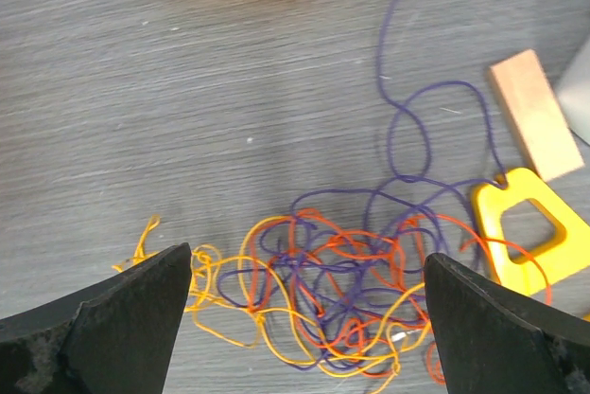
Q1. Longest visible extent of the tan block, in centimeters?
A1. 7.6

